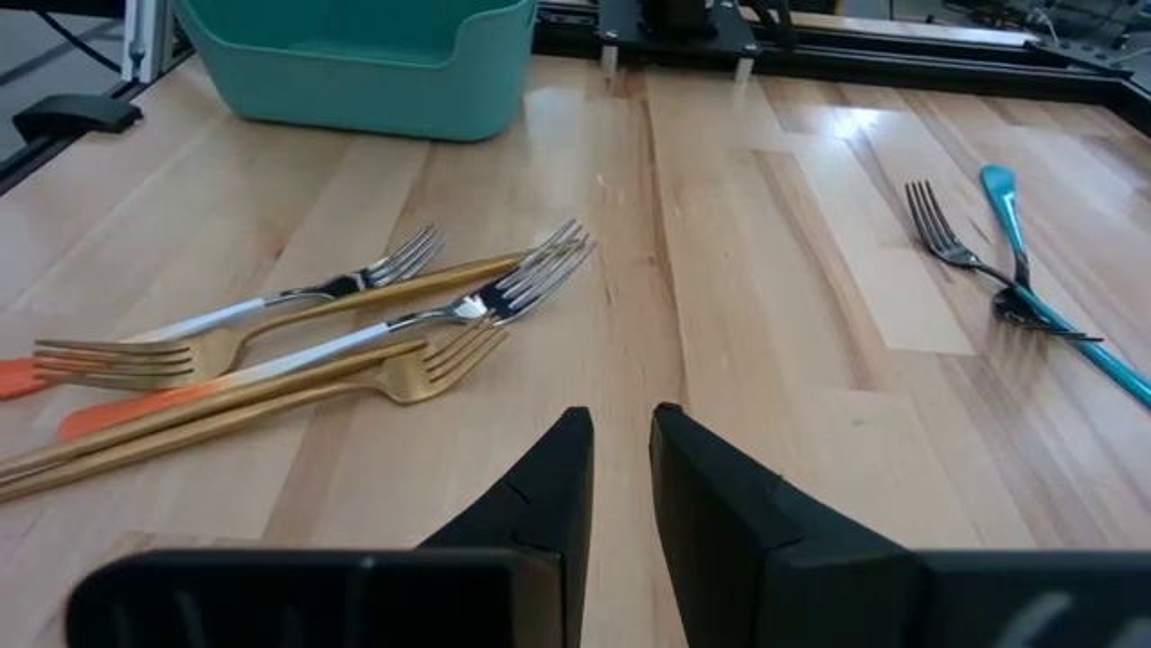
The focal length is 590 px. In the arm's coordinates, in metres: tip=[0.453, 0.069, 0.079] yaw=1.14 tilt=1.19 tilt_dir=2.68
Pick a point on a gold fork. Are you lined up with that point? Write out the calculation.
Gold fork: pixel (418, 375)
Spot straight below the gripper: (585, 617)
Offset right in the image ≈ -0.064 m
Offset up in the image ≈ 0.085 m
Image right, in the arm's axes = (cos(yaw), sin(yaw)) = (cos(1.14), sin(1.14)) = (0.418, 0.909)
Image up, in the arm's axes = (-sin(yaw), cos(yaw)) = (-0.909, 0.418)
Move = offset right × image right + offset up × image up = -0.064 × (0.418, 0.909) + 0.085 × (-0.909, 0.418) = (-0.104, -0.023) m
Goal = tip + move = (0.453, 0.069) + (-0.104, -0.023) = (0.349, 0.046) m
Distance to move = √((-0.104)² + (-0.023)²) = 0.107 m
Lined up (within 0.02 m)? 0.107 ≥ 0.02, so no
